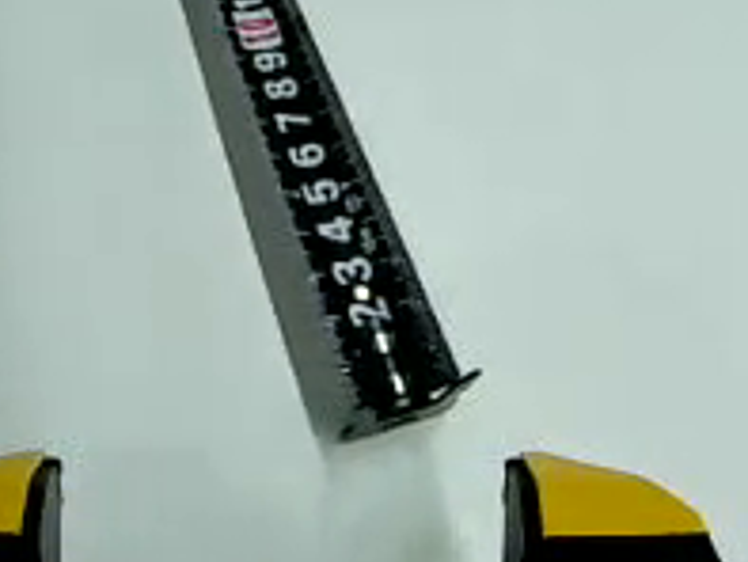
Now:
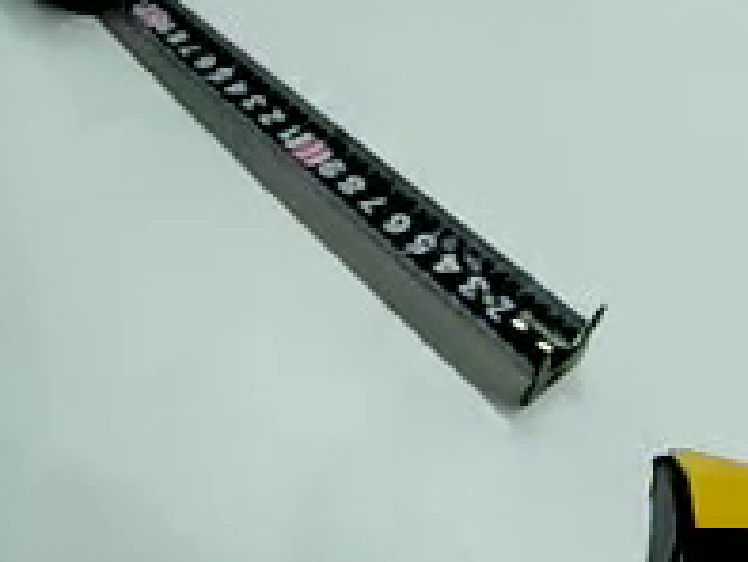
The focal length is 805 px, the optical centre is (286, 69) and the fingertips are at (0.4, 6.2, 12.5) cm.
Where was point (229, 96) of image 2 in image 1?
out of view
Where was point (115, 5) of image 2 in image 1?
out of view
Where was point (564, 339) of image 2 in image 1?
[426, 383]
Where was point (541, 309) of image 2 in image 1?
[416, 335]
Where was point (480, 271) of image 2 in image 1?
[370, 253]
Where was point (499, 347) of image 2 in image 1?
[342, 359]
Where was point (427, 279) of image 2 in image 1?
[299, 240]
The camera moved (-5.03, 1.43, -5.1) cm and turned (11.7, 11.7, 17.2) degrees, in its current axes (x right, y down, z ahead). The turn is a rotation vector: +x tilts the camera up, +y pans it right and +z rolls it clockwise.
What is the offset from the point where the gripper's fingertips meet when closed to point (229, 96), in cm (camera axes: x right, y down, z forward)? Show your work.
Match in image 1: out of view, so can't triangulate
Estimated depth ≈ 26.7 cm
Right of the camera = (x - centre x) · depth / focal length = (229 - 286) · 26.7 / 805 = -1.9 cm
Down from the camera = (y - centre y) · depth / focal length = (96 - 69) · 26.7 / 805 = 0.9 cm
From the fingertips = (right, down, depth) - fingertips = (-1.9, 0.9, 26.7) - (0.4, 6.2, 12.5) = (-2.3, -5.3, 14.2) cm
Between the fingers? no
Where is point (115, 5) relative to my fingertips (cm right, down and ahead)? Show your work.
Match in image 1: out of view, so can't triangulate
Estimated depth ≈ 32.4 cm
Right of the camera = (x - centre x) · depth / focal length = (115 - 286) · 32.4 / 805 = -6.9 cm
Down from the camera = (y - centre y) · depth / focal length = (5 - 69) · 32.4 / 805 = -2.6 cm
From the fingertips = (right, down, depth) - fingertips = (-6.9, -2.6, 32.4) - (0.4, 6.2, 12.5) = (-7.3, -8.8, 19.9) cm
Between the fingers? no
